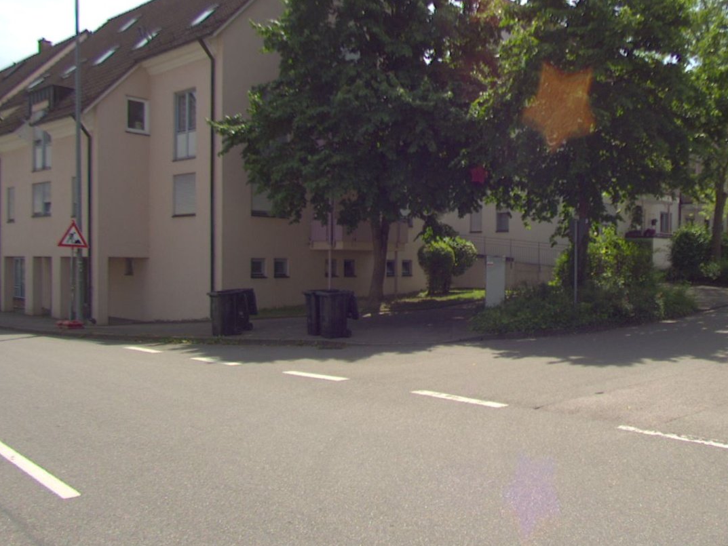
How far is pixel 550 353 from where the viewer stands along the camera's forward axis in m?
12.2

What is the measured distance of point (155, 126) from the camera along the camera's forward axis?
82.0 feet

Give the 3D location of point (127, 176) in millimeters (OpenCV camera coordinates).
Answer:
(-8002, -3253, 24857)

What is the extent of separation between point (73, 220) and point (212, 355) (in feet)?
43.9

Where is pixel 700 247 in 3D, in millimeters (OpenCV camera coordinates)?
(13306, -1001, 25220)

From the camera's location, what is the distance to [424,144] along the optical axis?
17.0m

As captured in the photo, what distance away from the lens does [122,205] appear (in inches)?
975

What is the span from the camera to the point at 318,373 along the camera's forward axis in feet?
36.6

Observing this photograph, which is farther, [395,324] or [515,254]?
[515,254]

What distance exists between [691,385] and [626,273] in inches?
444

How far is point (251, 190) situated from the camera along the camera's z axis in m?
22.8

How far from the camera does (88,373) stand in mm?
11861

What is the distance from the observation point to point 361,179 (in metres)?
17.4

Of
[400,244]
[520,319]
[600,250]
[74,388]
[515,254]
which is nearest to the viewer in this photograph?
[74,388]

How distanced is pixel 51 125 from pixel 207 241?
7.76 metres

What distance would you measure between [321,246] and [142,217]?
258 inches

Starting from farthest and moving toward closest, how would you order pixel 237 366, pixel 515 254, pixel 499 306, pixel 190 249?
1. pixel 515 254
2. pixel 190 249
3. pixel 499 306
4. pixel 237 366

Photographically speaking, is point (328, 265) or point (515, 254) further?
point (515, 254)

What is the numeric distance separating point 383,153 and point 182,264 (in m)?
8.02

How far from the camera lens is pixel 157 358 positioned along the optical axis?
45.8 feet

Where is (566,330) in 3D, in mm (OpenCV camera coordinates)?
(4701, 1304, 15246)

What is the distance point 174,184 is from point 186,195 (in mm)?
988

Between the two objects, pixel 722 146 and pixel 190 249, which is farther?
pixel 190 249
